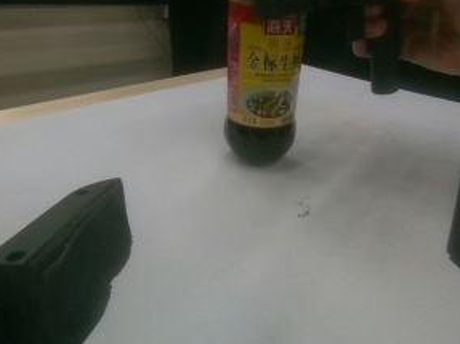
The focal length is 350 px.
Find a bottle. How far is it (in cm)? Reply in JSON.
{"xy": [266, 40], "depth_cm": 25.4}
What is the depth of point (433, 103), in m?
0.563
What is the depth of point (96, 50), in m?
1.558
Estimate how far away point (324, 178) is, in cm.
31.5
